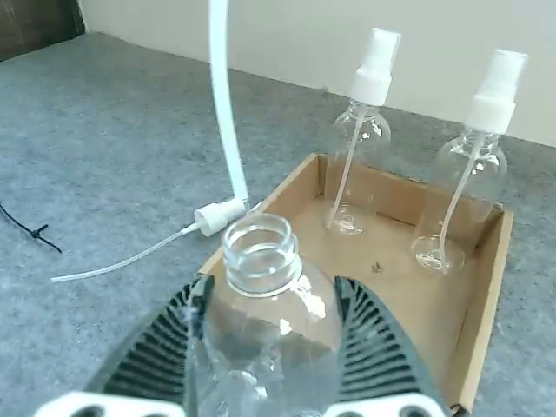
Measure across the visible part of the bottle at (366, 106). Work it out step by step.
Physical span ≈ 14.6 cm
Opposite edges: (340, 234), (382, 29)
Span in the image = √((382 - 340)² + (234 - 29)²) = 209 px
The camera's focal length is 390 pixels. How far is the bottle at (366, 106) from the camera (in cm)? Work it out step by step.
Depth = focal length · physical span / span in the image = 390 · 14.6 / 209 = 27.2 cm
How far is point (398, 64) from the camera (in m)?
0.443
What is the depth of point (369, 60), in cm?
23.2
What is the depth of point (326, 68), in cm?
49.1
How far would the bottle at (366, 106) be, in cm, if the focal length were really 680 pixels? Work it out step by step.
Depth = focal length · physical span / span in the image = 680 · 14.6 / 209 = 47.5 cm
